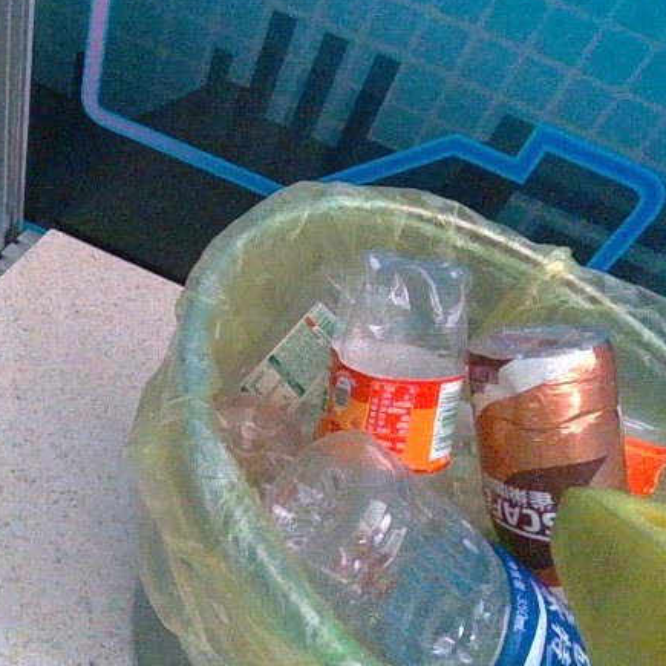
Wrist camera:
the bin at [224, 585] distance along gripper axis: 4.5 cm
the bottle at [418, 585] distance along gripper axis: 6.4 cm
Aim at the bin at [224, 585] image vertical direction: down
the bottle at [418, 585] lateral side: right
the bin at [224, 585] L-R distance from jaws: left: 0.9 cm
